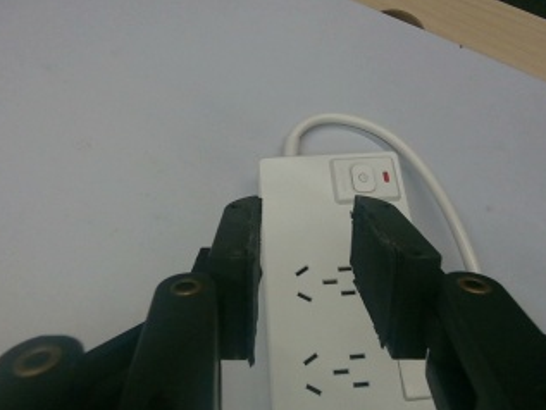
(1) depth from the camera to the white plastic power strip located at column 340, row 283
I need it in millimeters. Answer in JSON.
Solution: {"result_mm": 195}
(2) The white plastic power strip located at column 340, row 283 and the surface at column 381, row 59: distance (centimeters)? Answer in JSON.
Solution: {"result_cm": 18}
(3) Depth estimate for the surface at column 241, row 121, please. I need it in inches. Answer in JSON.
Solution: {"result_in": 10}
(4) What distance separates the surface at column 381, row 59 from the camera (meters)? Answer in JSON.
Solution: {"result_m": 0.28}
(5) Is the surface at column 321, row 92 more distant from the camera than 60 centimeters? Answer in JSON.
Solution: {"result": false}
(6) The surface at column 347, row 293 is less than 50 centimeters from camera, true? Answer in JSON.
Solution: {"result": true}
